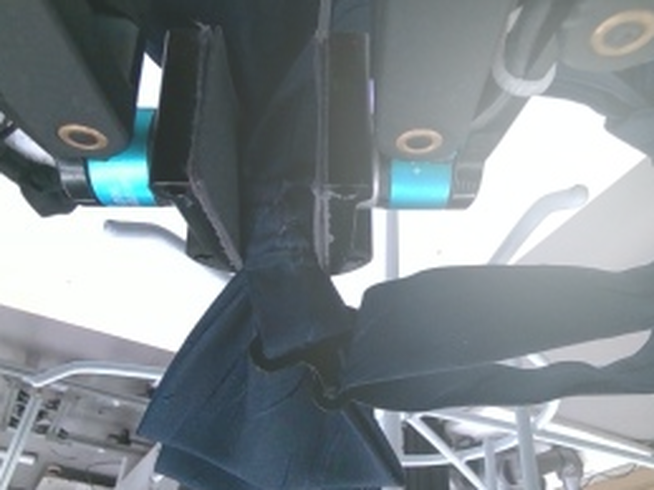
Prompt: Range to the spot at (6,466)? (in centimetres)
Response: Seen from the camera, the spot at (6,466) lies at a depth of 175.0 centimetres.

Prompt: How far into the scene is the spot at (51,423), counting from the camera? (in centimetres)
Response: The spot at (51,423) sits 208.0 centimetres from the camera.

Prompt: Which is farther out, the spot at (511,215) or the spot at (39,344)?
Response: Of the spot at (511,215) and the spot at (39,344), the one farther from the camera is the spot at (39,344).

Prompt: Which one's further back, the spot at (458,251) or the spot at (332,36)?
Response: In this photo, of the spot at (458,251) and the spot at (332,36), the more distant one is the spot at (458,251).

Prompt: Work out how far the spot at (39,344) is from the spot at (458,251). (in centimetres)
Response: The straight-line distance between the spot at (39,344) and the spot at (458,251) is 176.6 centimetres.

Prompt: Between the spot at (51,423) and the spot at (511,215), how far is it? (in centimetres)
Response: The vector from the spot at (511,215) to the spot at (51,423) has a length of 217.0 centimetres.

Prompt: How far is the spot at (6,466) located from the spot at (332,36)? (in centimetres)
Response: Going straight from the spot at (6,466) to the spot at (332,36) covers 209.6 centimetres.

